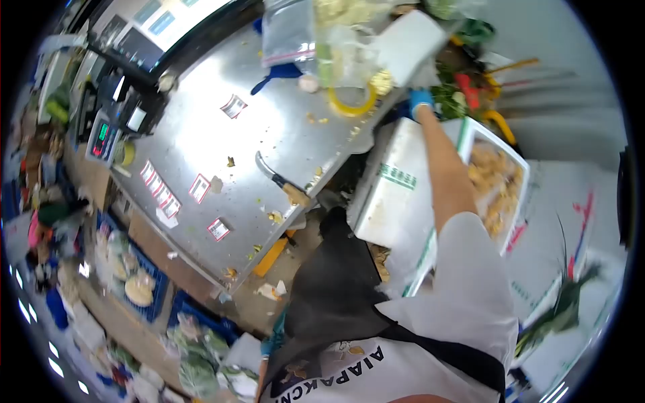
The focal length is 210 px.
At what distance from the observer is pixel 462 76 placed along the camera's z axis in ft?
3.378

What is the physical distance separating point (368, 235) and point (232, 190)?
45.8 centimetres

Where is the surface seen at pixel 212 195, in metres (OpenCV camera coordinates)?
(-0.291, -0.010, 0.516)

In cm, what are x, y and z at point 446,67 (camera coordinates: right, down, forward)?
(90.9, -93.8, 102.6)

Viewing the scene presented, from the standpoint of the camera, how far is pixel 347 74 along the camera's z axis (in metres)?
0.373

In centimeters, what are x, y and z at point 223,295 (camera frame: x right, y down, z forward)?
(-79.8, 80.8, 146.6)

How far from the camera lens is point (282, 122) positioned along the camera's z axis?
0.478 metres

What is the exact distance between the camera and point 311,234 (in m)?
1.421

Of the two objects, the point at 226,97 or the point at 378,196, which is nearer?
the point at 226,97

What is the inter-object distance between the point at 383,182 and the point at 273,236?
386 millimetres

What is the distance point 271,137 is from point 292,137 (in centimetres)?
5.2

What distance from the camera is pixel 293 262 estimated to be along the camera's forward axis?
1.445 metres

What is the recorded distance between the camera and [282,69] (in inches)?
16.88

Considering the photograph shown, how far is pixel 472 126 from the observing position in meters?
0.399

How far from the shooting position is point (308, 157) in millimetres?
498

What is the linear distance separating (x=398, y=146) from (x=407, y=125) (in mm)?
79

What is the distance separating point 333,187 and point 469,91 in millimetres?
1270

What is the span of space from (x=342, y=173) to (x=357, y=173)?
0.094m

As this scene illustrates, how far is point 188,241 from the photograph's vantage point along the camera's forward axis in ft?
1.802

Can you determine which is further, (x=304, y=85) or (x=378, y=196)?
(x=378, y=196)
